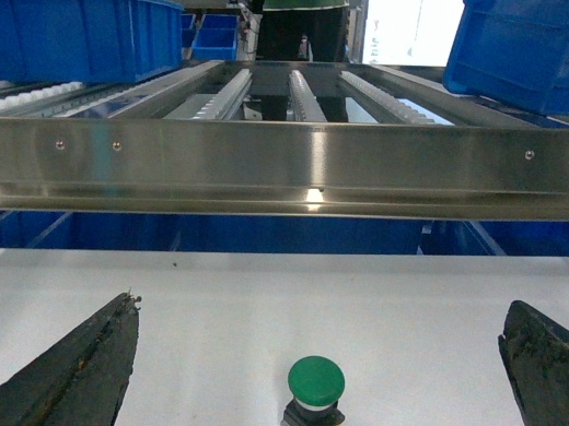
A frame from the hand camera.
**Question:** I need to know: is pixel (237,275) over 690 millimetres from the camera? Answer yes or no.
**Answer:** no

**Question:** Depth reading at the green button located at (314,379) (mm)?
**Answer:** 297 millimetres

**Question:** Pixel (441,351) and the stacked blue bin located at (545,18): which is further from the camera?
**Answer:** the stacked blue bin located at (545,18)

**Question:** How far away does pixel (369,290) sit from the point where this was shot (mm)?
**Answer:** 483 millimetres

**Question:** Depth reading at pixel (356,373) (mm)?
**Answer:** 385 millimetres

**Question:** quick q: pixel (457,281) under 900 millimetres from the cam? Answer yes or no.
**Answer:** yes

